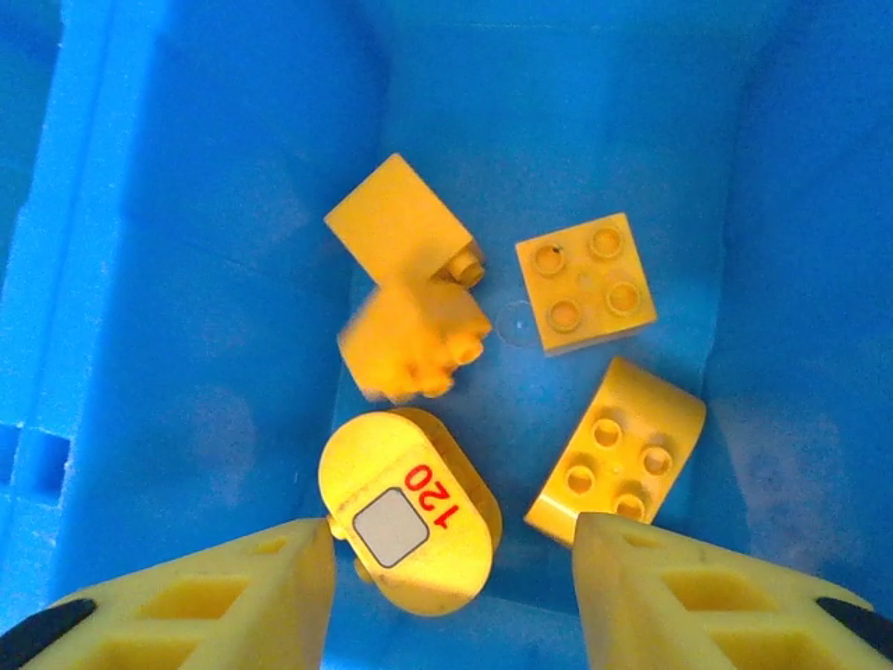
Q1. Measured horizontally, which is nearer the left border of the photo: the square four-stud brick at (585, 282) or the smeared brick at (413, 335)?
A1. the smeared brick

Q2. The smeared brick at (413, 335) is not as close as the square four-stud brick at (585, 282) to which side edge of the photo, left or right?
A2. right

